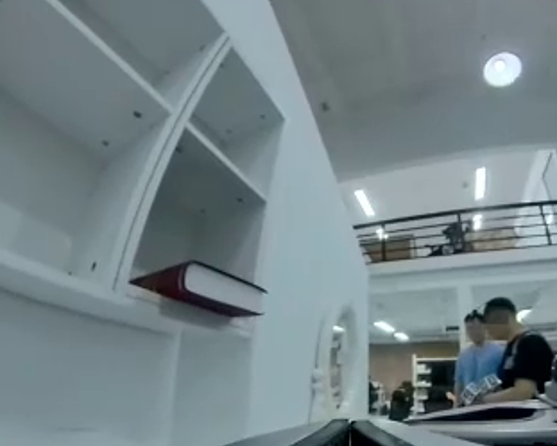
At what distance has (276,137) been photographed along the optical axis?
795 millimetres

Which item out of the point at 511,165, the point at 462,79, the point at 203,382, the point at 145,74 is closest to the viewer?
the point at 203,382

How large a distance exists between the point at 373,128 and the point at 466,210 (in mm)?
2031

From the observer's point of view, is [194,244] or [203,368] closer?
[203,368]

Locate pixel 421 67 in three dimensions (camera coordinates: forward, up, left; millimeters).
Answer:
(3392, 2323, -1874)

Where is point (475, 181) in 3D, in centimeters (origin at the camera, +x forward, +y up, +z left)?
(409.4, 90.5, -341.9)

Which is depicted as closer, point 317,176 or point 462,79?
point 317,176

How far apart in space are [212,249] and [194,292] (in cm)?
33.4

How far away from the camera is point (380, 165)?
14.325ft

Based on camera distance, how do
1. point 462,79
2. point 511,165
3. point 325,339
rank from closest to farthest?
1. point 325,339
2. point 462,79
3. point 511,165

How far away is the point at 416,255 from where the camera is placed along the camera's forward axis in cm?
385.3

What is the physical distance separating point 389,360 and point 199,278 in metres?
5.701

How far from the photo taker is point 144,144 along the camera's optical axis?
0.472m

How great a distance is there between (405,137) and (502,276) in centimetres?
262.2

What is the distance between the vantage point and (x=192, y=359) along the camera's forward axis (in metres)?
0.592

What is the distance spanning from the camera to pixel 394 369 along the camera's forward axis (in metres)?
4.611

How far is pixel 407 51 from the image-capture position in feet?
10.782

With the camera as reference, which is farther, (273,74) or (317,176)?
(317,176)

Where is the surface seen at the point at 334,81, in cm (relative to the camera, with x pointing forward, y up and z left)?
(396.6, 215.6, -74.5)

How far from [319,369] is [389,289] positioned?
2874 mm

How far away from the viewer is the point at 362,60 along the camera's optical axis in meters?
3.583

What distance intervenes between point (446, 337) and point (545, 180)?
3.666 meters

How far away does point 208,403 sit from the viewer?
50.7cm
